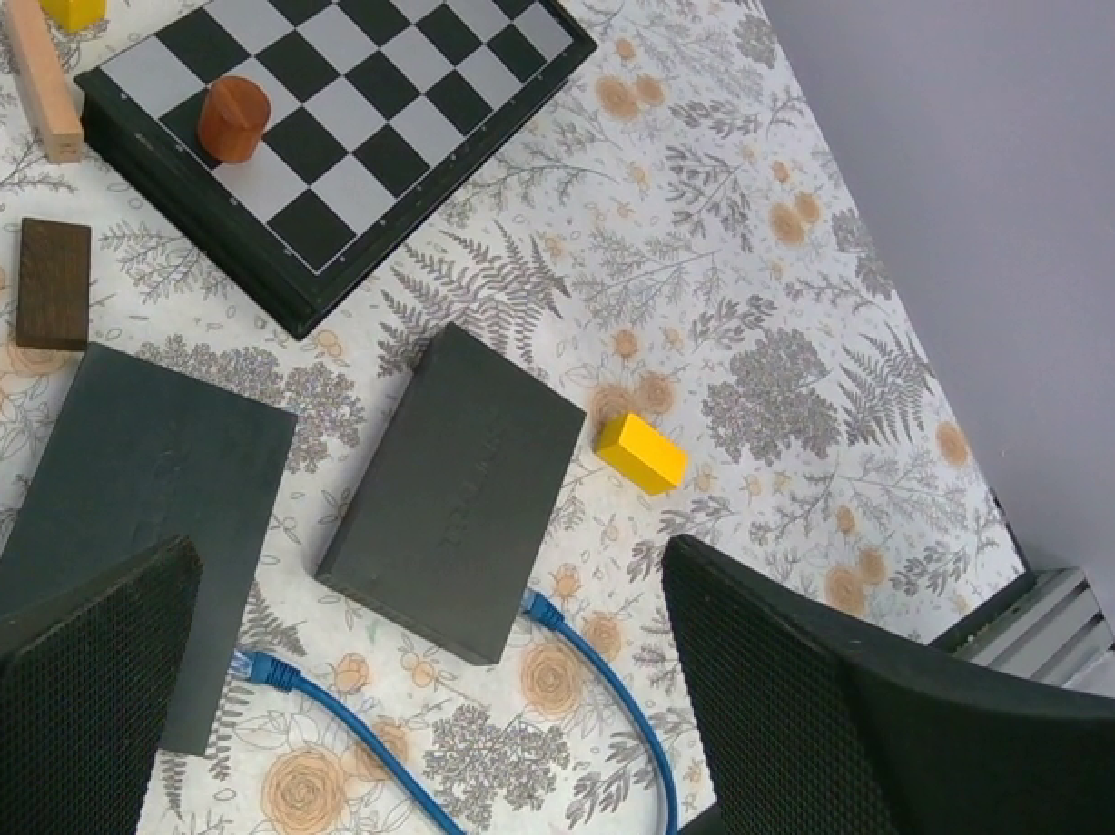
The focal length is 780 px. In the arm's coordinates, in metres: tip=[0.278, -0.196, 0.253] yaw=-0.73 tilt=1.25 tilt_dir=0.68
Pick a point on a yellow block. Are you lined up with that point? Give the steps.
Yellow block: at (636, 449)
Going straight down, the gripper lands at: (200, 644)
Offset right in the image ≈ 0.239 m
Offset up in the image ≈ 0.123 m
Image right, in the arm's axes = (cos(yaw), sin(yaw)) = (cos(-0.73), sin(-0.73)) = (0.745, -0.667)
Image up, in the arm's axes = (-sin(yaw), cos(yaw)) = (0.667, 0.745)
Move = offset right × image right + offset up × image up = 0.239 × (0.745, -0.667) + 0.123 × (0.667, 0.745) = (0.260, -0.068) m
Target = tip + move = (0.278, -0.196) + (0.260, -0.068) = (0.538, -0.264) m
Distance to move = √(0.260² + (-0.068)²) = 0.269 m
Lined up (within 0.02 m)? 0.269 ≥ 0.02, so no
